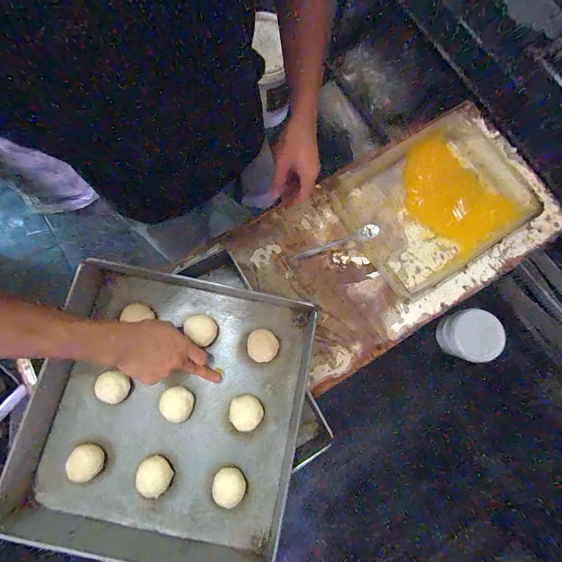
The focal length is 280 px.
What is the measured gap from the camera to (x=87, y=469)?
452mm

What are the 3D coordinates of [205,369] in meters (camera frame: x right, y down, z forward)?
(-0.133, 0.156, 0.496)

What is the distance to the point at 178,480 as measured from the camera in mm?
480

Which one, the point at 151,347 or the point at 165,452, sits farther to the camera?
the point at 165,452

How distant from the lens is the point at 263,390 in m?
0.508

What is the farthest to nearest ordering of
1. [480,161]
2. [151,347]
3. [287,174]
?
[480,161]
[287,174]
[151,347]

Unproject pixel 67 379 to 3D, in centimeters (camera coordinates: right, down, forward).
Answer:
(-37.5, 17.3, 49.7)

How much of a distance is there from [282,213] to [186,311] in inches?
11.76

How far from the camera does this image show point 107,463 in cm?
47.3

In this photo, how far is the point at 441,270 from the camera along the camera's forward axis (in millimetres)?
622

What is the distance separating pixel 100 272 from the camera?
1.631 feet

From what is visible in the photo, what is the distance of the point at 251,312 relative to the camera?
0.540m

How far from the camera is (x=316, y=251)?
2.080ft

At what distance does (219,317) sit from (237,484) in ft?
0.901

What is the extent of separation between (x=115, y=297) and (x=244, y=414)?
0.309m

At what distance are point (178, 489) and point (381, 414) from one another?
393 millimetres

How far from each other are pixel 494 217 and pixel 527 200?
0.078m

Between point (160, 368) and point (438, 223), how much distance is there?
632 millimetres

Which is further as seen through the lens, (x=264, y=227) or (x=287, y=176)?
(x=264, y=227)

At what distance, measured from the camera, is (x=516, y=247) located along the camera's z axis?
2.084 feet

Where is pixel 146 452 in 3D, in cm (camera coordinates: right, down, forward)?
(-23.2, 29.5, 48.6)

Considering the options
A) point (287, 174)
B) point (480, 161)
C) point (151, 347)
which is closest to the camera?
point (151, 347)

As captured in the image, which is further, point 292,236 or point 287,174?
point 292,236
